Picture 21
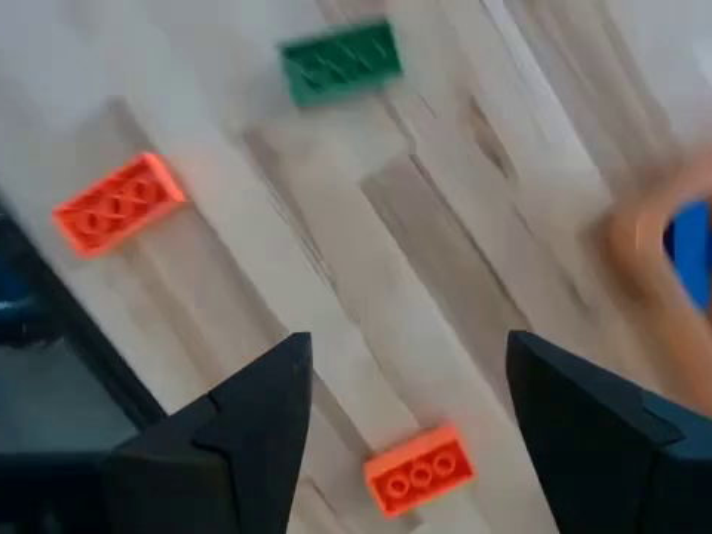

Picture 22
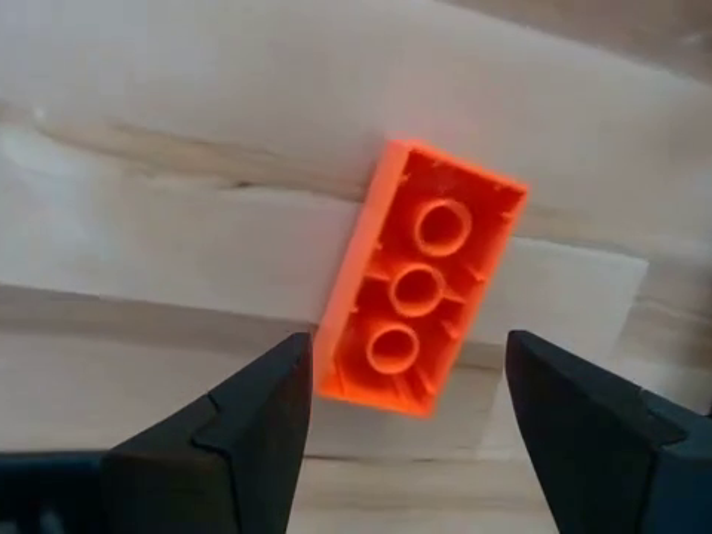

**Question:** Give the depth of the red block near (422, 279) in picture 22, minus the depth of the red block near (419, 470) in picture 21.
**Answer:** -18.4 cm

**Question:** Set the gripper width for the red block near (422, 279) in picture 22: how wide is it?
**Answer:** 3.7 cm

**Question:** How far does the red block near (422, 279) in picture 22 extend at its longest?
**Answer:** 6.6 cm

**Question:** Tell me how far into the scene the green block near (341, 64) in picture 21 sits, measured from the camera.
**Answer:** 26.4 cm

